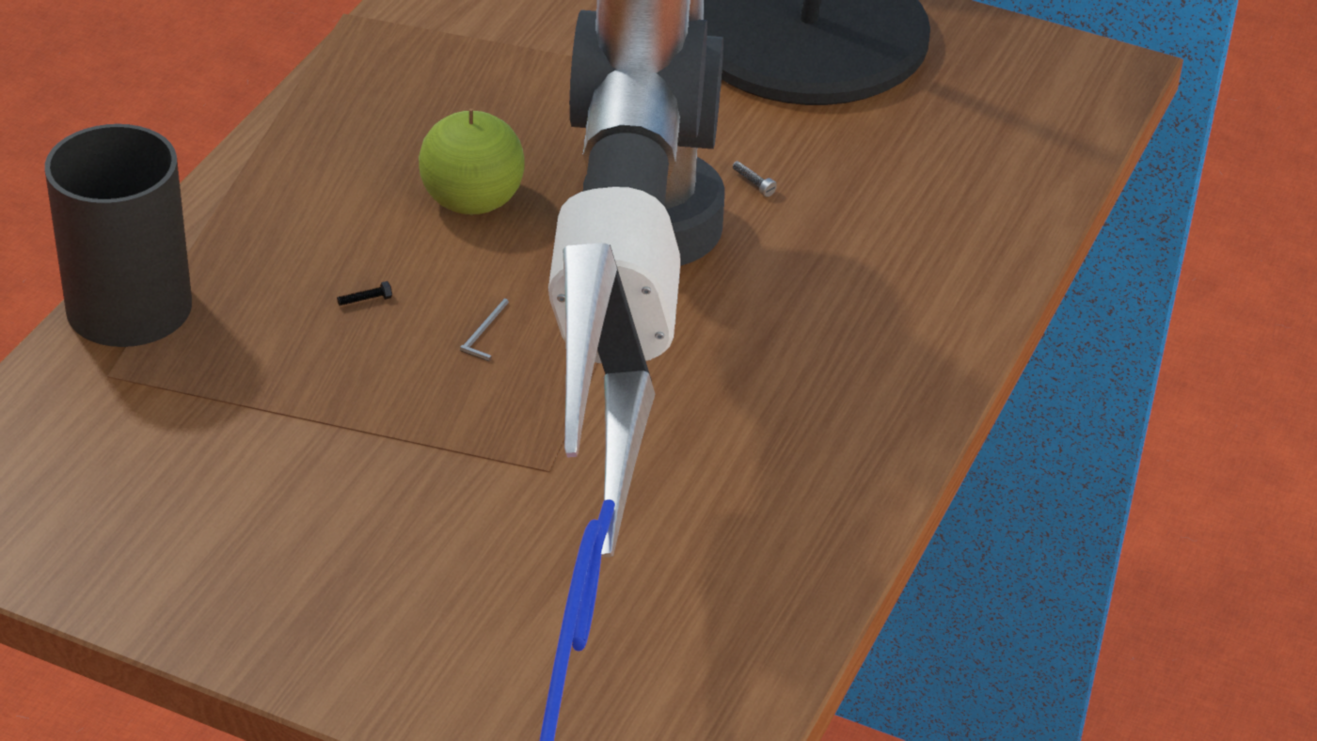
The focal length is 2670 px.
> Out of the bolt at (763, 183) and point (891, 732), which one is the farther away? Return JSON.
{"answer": "point (891, 732)"}
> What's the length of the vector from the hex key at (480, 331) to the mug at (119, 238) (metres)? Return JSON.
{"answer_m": 0.21}
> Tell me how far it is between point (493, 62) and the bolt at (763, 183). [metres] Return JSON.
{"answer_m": 0.22}
